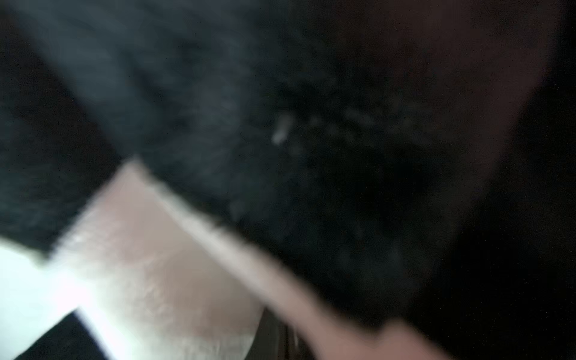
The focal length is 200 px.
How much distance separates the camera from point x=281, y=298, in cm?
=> 8.6
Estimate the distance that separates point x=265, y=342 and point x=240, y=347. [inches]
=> 1.7
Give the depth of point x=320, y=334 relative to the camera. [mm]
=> 92
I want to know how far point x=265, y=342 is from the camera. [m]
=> 0.065
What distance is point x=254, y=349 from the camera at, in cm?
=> 6.1
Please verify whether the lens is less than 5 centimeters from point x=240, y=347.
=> Nope.
